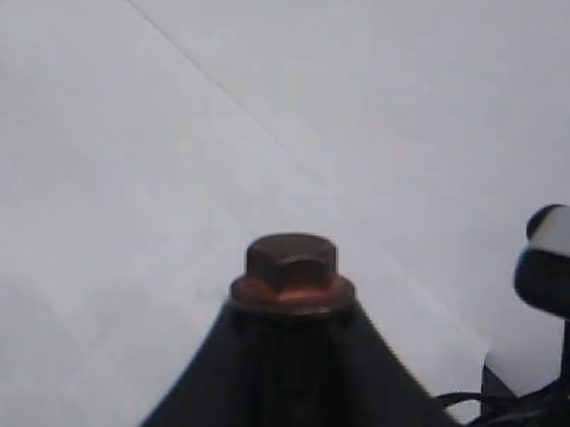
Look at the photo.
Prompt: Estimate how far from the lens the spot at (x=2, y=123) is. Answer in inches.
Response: 19.2 inches

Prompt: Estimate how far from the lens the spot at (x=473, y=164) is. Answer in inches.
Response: 24.4 inches

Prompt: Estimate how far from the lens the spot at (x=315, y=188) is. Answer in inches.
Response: 27.2 inches

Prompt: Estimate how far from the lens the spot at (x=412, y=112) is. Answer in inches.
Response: 24.6 inches

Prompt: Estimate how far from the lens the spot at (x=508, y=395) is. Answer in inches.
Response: 26.2 inches

